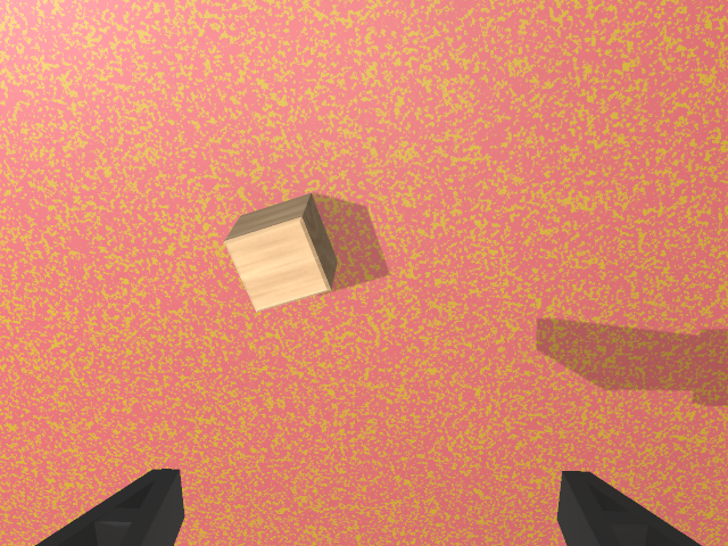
Operator: Which is closer to the camera if you compare pixel [677, 38] and pixel [104, 365]?
Robot: pixel [677, 38]
Operator: If I'm looking through this camera, how far away is the block located at [282, 253]?
Robot: 195 millimetres
Operator: Pixel [257, 237] or pixel [611, 331]: which one is farther away from the camera?
Robot: pixel [611, 331]
Operator: depth from camera for pixel [131, 24]
Robot: 194 millimetres
Operator: What depth would a depth sensor at the camera report for pixel [626, 24]?
Robot: 188 millimetres
Operator: How far from the camera would you say pixel [313, 118] is?
Robot: 203 millimetres
Operator: Find the distance between the block located at [282, 253] and pixel [626, 24].
Robot: 122 millimetres
Operator: Using depth, how far is pixel [677, 38] from pixel [313, 118]?
Robot: 111 millimetres
